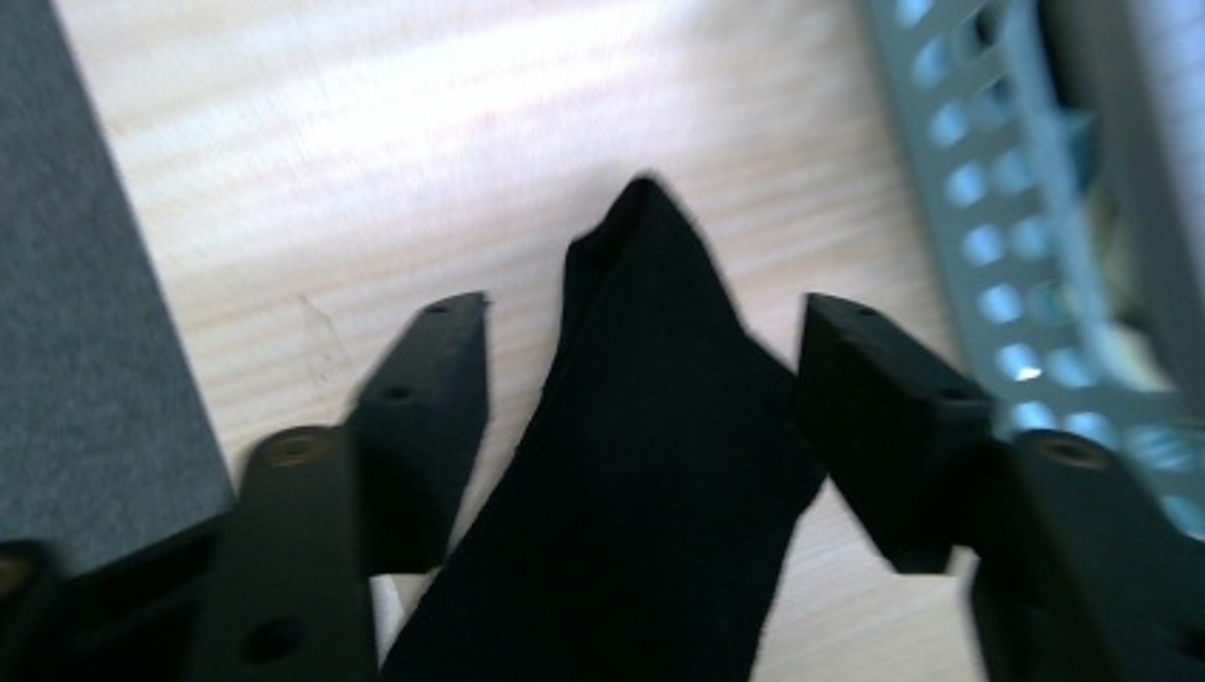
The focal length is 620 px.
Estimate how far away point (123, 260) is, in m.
0.71
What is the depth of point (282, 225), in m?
0.15
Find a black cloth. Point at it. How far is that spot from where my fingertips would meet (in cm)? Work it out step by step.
Where the fingertips would meet: pixel (657, 352), depth ≈ 11.2 cm
Black cloth: pixel (609, 578), depth ≈ 16.2 cm
Ahead = object depth − fingertip depth = 16.2 − 11.2 = 5.0 cm
Right of the fingertips ≈ -0.8 cm
Down from the fingertips ≈ 6.0 cm
Distance = √(ahead² + right² + down²) = √(5.0² + (-0.8)² + 6.0²) = 7.9 cm
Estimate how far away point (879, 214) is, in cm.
16.8
